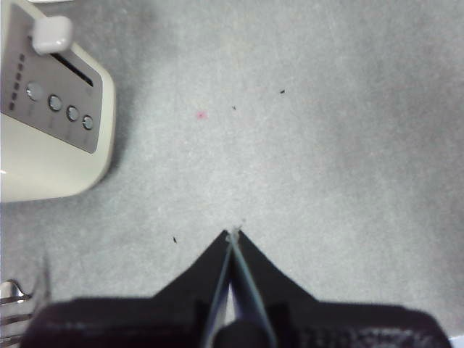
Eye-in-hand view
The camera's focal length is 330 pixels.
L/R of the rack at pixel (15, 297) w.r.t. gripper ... left
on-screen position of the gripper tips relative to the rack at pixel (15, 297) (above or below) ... above
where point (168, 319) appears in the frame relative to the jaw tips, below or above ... below
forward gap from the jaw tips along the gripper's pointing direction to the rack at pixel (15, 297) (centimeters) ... 14.8
